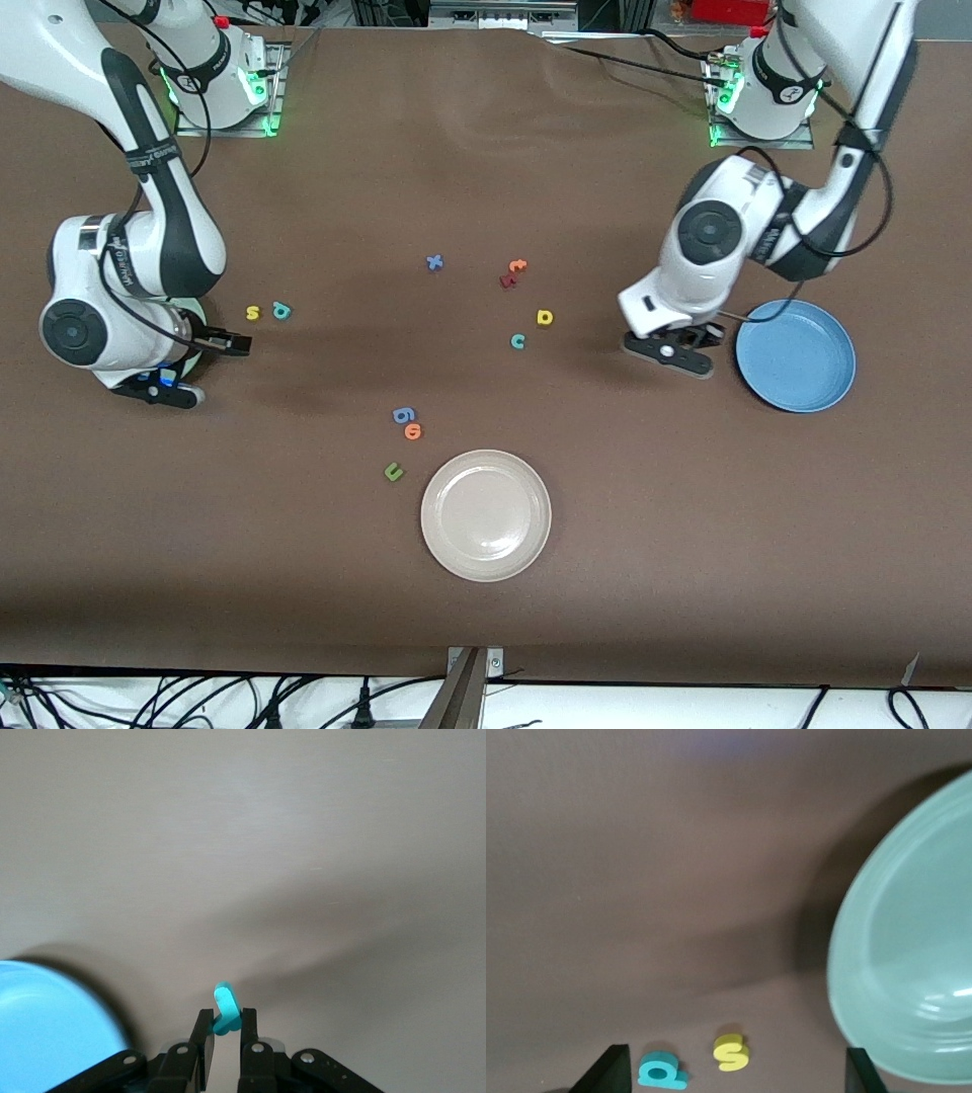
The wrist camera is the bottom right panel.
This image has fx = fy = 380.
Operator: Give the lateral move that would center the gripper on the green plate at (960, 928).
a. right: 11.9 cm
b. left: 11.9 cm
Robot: a
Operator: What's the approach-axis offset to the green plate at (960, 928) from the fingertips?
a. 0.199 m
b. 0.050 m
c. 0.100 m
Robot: b
